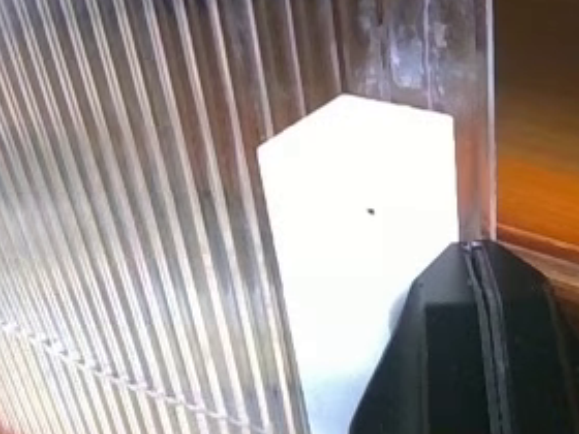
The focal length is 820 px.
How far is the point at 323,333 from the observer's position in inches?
4.61

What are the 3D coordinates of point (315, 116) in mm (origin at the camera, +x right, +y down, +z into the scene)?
(4, -14, 112)

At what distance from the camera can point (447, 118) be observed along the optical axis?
0.10m

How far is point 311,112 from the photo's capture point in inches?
4.44

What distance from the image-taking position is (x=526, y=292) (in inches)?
3.62

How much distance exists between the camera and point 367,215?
10.5 cm

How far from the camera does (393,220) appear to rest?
10.4 centimetres

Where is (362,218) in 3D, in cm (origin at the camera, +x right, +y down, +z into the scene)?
(1.0, 0.0, 10.5)

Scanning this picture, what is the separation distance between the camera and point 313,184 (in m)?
0.11

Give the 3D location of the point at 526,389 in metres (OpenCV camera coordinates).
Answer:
(0.022, 0.016, 0.074)

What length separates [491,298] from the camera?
91mm

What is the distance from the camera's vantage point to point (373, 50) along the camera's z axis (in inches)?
4.11

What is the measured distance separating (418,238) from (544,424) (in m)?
0.04
